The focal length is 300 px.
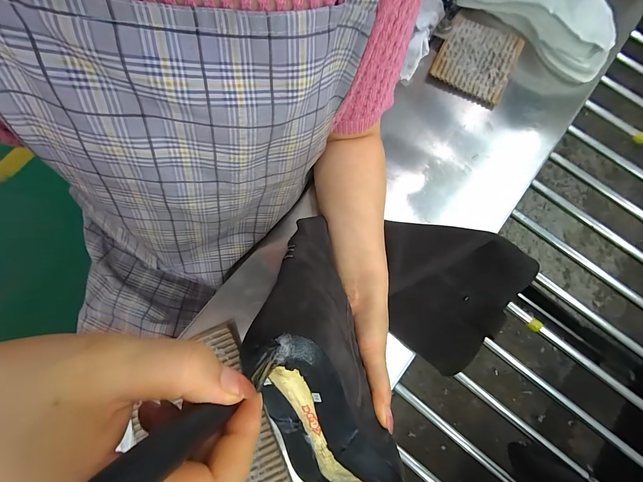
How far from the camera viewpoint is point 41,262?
0.412 meters

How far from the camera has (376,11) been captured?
206 millimetres

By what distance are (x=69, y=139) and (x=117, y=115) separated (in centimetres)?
4.2

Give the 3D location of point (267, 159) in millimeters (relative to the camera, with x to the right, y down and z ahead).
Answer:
(-47, -70, 256)

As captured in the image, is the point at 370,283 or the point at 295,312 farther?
the point at 370,283

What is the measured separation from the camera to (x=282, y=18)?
0.596 ft

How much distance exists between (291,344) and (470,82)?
0.472 metres

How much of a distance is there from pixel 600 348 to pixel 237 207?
2.455ft

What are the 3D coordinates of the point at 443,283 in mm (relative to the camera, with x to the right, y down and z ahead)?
(159, 55, 392)

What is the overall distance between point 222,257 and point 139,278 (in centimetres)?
16.6

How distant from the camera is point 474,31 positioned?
46.5 cm

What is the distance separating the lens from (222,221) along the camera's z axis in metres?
0.303

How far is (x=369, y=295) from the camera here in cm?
32.0

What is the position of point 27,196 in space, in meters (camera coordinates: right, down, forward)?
(-0.413, -0.063, 0.416)

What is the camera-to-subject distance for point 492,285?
1.240ft

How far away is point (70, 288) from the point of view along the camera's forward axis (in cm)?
43.5

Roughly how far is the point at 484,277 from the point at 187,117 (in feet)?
1.209

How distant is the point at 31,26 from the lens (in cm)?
15.3

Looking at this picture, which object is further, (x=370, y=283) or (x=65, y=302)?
(x=65, y=302)

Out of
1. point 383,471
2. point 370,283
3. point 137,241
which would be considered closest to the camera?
point 383,471

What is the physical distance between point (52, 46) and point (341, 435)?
12.19 inches

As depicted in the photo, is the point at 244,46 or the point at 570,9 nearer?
the point at 244,46

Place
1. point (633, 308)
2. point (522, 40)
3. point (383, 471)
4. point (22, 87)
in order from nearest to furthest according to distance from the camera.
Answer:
point (22, 87)
point (383, 471)
point (522, 40)
point (633, 308)
